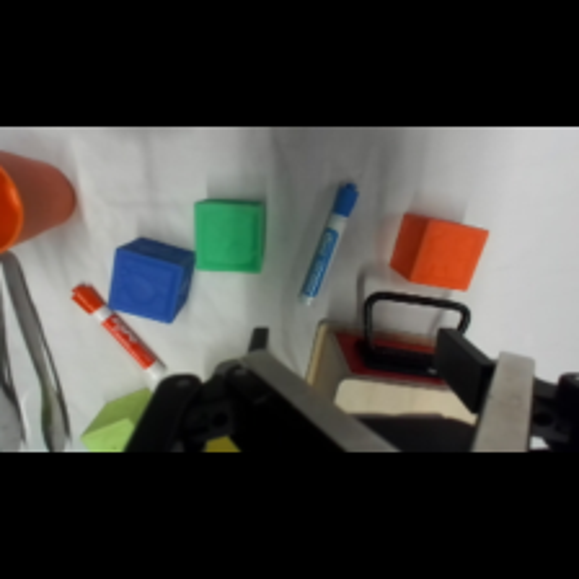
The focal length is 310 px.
1. Dragging the mouse pointer from the blue-and-white marker pen @ 347,197 to the green cube @ 231,236 in this image, which way would it move, left or right? Return JSON.
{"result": "left"}
2. If the picture were rotated 90 degrees to the right, would the green cube @ 231,236 sit below or above the small orange-red solid cube @ 427,252? Return JSON.
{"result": "above"}
3. Does hugging the left side of the frame give more or less clearance from the small orange-red solid cube @ 427,252 than hugging the right side? Return JSON.
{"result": "more"}
